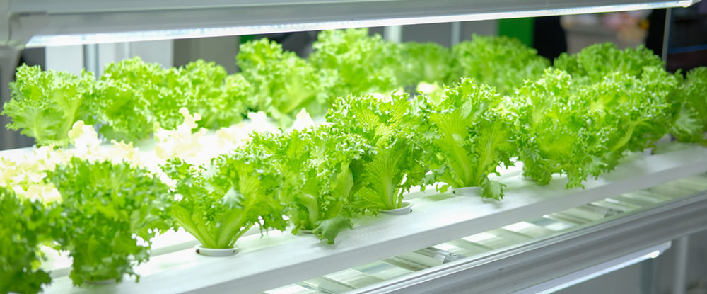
- Along the viewing direction, how far away is the curly leaf lettuce at (x=108, y=216) (feet)? Number only.
= 5.2
- In the real world, how wide is the curly leaf lettuce at (x=108, y=216) (feet)? Number only.
= 0.6
